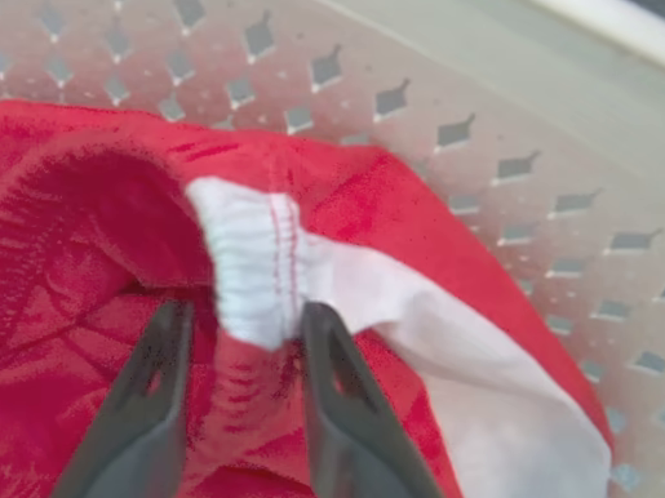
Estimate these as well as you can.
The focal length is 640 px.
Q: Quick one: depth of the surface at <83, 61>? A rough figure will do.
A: It's 11 cm away.
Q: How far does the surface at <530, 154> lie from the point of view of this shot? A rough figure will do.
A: Its depth is about 11 cm.
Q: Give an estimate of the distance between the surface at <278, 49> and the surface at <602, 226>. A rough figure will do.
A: About 6 cm apart.
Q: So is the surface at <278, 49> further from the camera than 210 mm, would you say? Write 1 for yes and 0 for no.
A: 0
